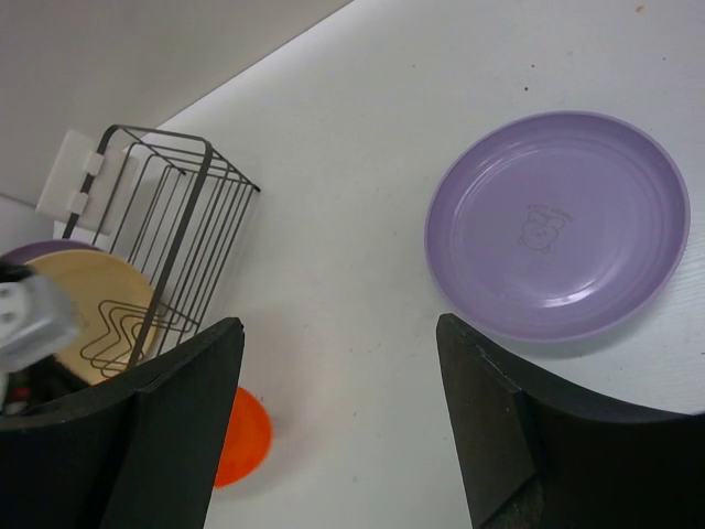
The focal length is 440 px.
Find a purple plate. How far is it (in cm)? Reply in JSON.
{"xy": [559, 219], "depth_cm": 36.2}
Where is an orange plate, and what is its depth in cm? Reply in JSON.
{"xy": [248, 438], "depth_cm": 39.0}
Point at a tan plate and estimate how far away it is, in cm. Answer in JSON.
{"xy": [108, 292], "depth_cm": 54.8}
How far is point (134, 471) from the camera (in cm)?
7.7
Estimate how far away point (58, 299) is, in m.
0.246
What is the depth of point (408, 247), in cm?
44.2
